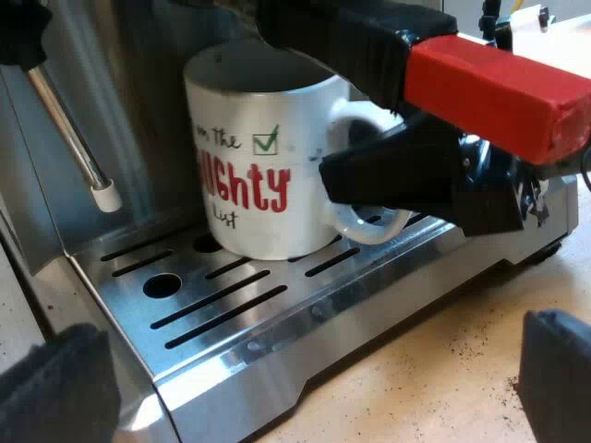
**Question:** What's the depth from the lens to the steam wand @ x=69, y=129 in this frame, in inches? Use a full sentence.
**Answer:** The camera sees the steam wand @ x=69, y=129 at a depth of 10.8 inches.

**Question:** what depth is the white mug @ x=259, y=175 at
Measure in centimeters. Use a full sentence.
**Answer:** The distance between the lens and the white mug @ x=259, y=175 is 25.7 centimeters.

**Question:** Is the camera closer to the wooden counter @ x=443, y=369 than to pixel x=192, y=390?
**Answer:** Nope.

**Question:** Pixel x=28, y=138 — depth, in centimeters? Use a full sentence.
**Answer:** Measured from the camera, pixel x=28, y=138 is 27.1 centimeters away.

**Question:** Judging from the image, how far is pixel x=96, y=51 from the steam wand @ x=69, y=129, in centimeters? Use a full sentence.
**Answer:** The distance from pixel x=96, y=51 to the steam wand @ x=69, y=129 is 4.0 centimeters.

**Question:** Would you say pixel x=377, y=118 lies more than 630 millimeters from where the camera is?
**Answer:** Nope.

